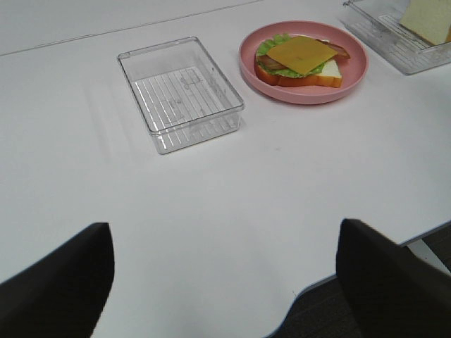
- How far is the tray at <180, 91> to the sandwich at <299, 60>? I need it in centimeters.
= 19.7
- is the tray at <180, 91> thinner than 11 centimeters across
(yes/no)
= No
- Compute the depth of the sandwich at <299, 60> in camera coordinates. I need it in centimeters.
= 55.7
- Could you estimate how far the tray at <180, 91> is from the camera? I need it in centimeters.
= 56.0
